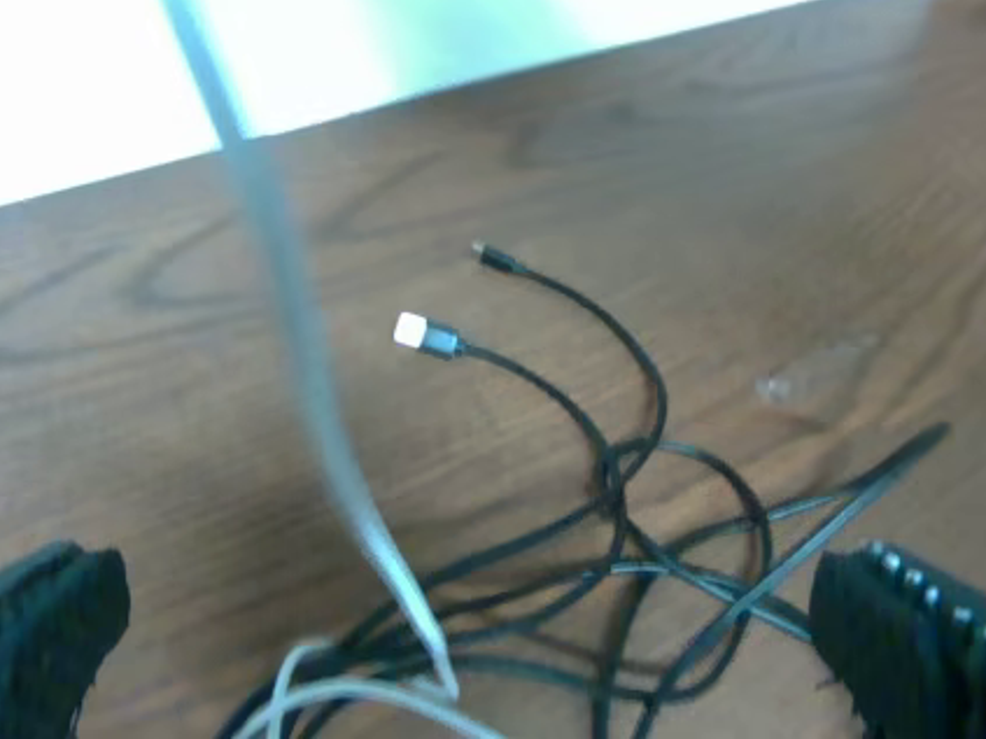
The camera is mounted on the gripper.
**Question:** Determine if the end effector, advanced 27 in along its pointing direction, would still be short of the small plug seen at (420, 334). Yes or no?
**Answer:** No.

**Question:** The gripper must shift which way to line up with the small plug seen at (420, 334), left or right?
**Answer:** Left.

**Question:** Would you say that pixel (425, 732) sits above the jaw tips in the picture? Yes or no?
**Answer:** No.

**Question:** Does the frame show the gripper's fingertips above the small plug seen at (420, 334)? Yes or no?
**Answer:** No.

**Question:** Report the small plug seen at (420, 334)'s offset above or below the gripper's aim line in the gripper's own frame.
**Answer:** 4.1 in down.

